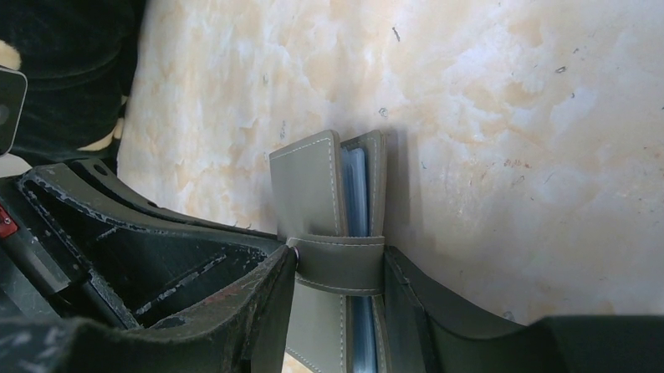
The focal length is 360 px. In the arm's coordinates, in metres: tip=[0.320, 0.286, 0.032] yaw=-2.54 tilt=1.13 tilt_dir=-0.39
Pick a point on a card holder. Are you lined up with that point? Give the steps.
Card holder: pixel (339, 269)
Going straight down, the gripper lands at: (339, 252)
Gap right in the image ≈ 0.012 m
Gap up in the image ≈ -0.004 m
Image right, in the arm's axes = (cos(yaw), sin(yaw)) = (cos(-2.54), sin(-2.54)) = (-0.824, -0.566)
Image up, in the arm's axes = (-sin(yaw), cos(yaw)) = (0.566, -0.824)
Move = gap right × image right + gap up × image up = 0.012 × (-0.824, -0.566) + (-0.004) × (0.566, -0.824) = (-0.012, -0.003) m
Target = tip + move = (0.320, 0.286) + (-0.012, -0.003) = (0.308, 0.283) m
Distance to move = √((-0.012)² + (-0.003)²) = 0.012 m
Lined up (within 0.02 m)? 0.012 < 0.02, so yes
